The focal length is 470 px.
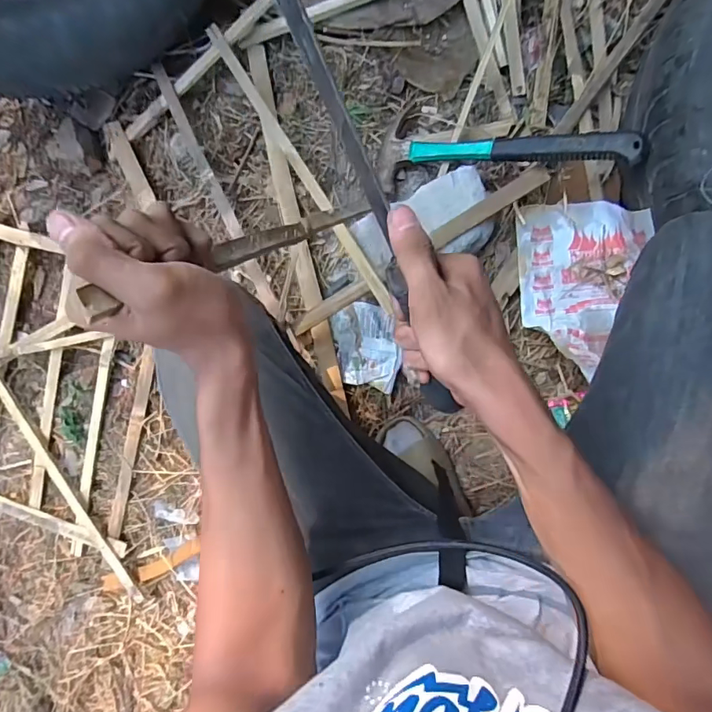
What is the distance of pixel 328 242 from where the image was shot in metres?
0.706

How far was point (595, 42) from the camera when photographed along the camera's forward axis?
2.088ft

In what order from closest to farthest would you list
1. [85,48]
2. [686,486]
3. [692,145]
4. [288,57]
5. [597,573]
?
[597,573], [686,486], [692,145], [85,48], [288,57]

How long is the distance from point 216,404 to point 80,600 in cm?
74.3

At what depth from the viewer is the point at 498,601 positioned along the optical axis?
0.372m

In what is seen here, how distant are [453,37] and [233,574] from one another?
2.440 ft

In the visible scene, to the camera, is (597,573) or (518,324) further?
(518,324)

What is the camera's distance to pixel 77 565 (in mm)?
782

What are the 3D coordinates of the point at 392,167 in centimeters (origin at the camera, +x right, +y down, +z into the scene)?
(5.2, -26.6, 66.8)

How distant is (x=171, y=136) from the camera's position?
0.729 m

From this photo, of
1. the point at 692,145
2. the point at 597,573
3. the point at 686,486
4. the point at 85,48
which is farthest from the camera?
the point at 85,48

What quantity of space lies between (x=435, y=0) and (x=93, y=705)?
1.214 metres

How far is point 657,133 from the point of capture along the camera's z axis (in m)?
0.504

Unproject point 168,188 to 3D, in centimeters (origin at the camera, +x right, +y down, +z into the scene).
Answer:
(-29.0, -26.0, 73.2)

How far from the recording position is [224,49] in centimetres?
68.2

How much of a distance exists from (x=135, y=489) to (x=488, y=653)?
63.0cm

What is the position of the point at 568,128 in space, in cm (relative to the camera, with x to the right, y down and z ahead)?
(28.3, -30.3, 62.8)

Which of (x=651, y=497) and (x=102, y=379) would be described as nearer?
(x=651, y=497)

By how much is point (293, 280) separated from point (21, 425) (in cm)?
49.2

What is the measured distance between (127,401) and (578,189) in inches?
29.16

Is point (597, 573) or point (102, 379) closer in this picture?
point (597, 573)

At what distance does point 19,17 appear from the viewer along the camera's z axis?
58.8 cm

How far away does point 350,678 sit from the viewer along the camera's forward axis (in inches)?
10.35
